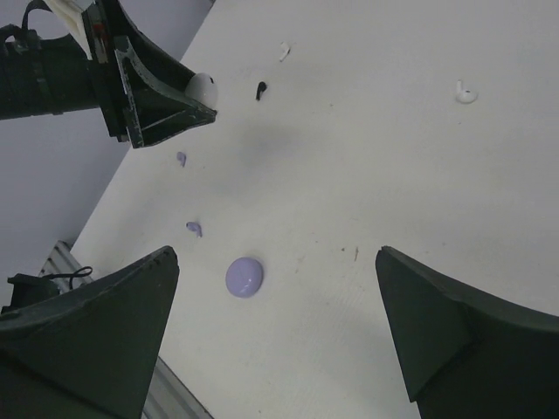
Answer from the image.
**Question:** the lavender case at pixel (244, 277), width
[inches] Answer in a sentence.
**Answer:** Width-wise, the lavender case at pixel (244, 277) comes in at 1.9 in.

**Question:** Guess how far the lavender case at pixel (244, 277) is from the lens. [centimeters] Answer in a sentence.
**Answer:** The lavender case at pixel (244, 277) lies at roughly 41.2 cm from the camera.

